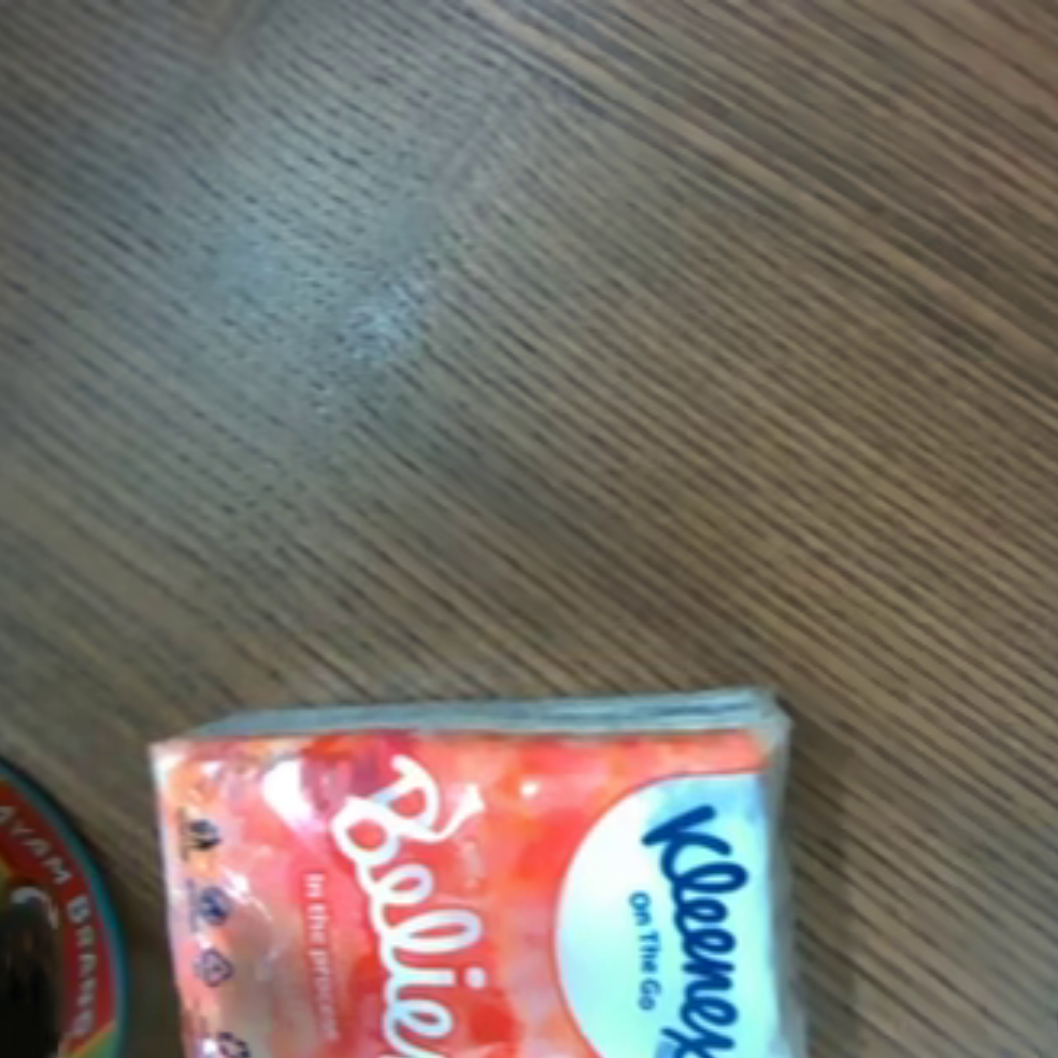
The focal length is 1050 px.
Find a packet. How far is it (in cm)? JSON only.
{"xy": [479, 882], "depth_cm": 11.2}
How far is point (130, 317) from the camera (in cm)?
14.6
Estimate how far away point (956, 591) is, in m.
0.135
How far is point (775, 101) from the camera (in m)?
0.134
